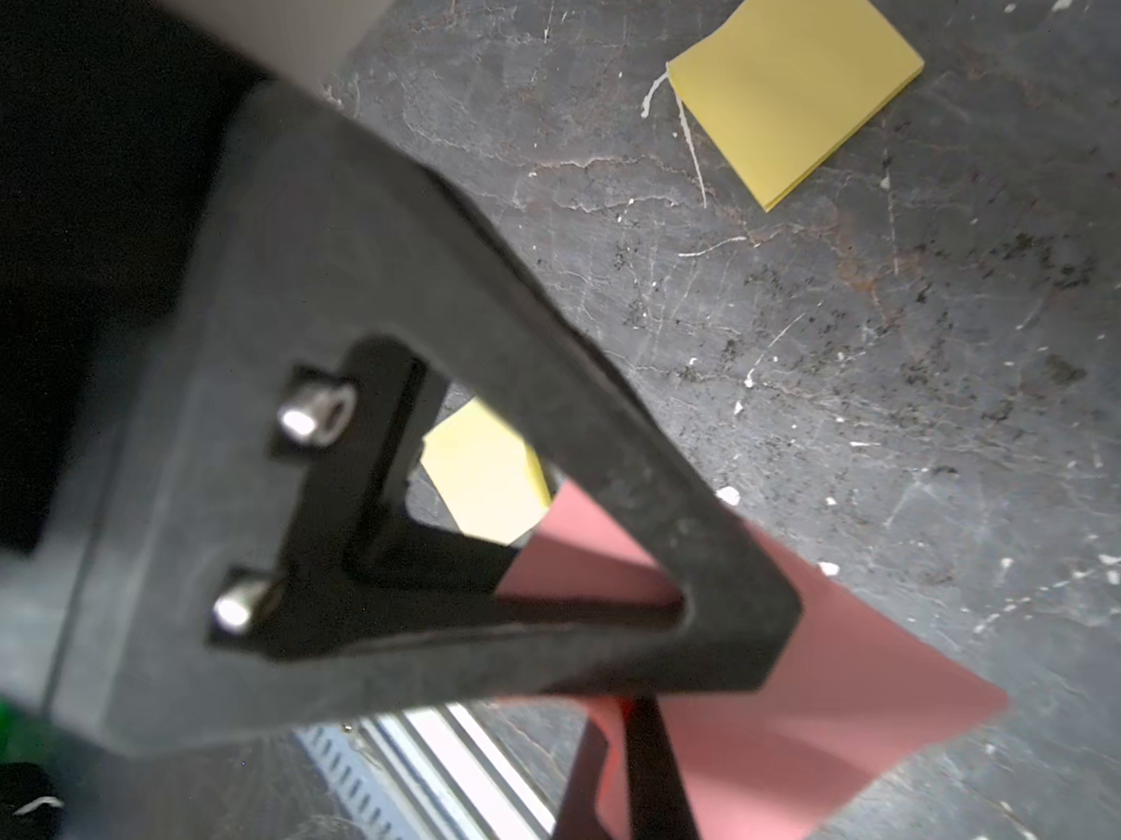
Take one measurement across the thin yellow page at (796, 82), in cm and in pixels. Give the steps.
Actual size ≈ 7.7 cm
Edge pixels: (732, 14), (847, 137)
Size in the image = sqrt((847 - 732)^2 + (137 - 14)^2) = 168 px
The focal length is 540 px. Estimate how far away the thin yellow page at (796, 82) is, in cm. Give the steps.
Distance = focal length * actual size / size in the image = 540 * 7.7 / 168 = 24.8 cm
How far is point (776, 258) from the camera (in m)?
0.24
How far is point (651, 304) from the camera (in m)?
0.27
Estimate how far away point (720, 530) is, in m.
0.07
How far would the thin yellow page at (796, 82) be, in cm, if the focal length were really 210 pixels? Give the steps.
Distance = focal length * actual size / size in the image = 210 * 7.7 / 168 = 9.6 cm
